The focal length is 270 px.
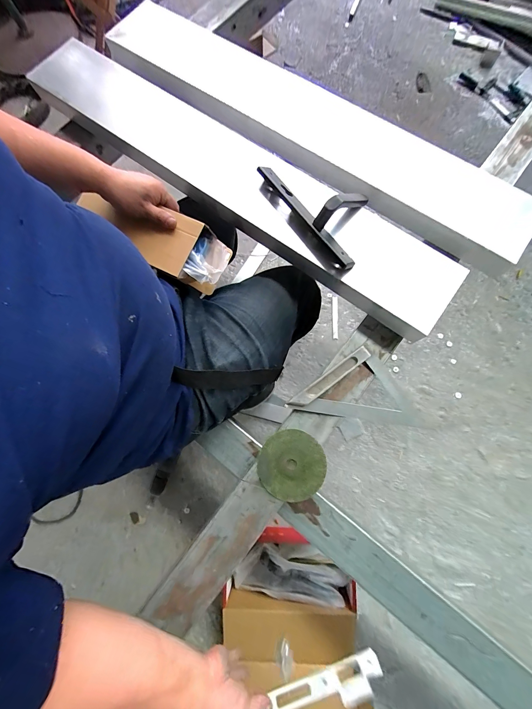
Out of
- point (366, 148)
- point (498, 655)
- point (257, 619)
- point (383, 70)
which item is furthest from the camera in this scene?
point (383, 70)

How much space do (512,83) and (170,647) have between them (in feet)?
7.46

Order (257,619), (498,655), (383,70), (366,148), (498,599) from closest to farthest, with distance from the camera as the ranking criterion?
(498,655) < (366,148) < (257,619) < (498,599) < (383,70)

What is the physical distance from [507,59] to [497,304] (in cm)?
128.2

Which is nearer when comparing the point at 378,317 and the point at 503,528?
the point at 378,317

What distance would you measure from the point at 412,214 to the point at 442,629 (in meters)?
0.75

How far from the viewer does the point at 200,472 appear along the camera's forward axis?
33.78 inches

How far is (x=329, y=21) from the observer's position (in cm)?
132.7

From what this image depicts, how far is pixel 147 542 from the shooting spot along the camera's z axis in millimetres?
823

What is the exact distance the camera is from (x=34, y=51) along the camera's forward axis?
133.0cm

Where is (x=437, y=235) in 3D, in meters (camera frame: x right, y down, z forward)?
(0.327, -0.228, 0.524)

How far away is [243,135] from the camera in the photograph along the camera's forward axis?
0.57 meters

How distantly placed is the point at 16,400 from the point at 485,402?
114.0 centimetres

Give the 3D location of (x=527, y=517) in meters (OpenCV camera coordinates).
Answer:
(0.780, 0.487, 0.816)

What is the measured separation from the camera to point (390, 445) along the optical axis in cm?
88.0

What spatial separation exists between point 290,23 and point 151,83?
120.8 cm

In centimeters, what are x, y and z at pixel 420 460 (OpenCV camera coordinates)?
(48.8, 33.5, 86.4)

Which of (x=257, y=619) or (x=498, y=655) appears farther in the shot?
(x=257, y=619)

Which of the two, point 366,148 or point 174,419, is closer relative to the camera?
point 174,419

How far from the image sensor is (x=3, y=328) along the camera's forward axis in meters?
0.17

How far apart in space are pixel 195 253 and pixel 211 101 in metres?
0.40

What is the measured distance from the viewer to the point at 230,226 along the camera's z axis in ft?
1.98

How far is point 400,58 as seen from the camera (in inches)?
52.25
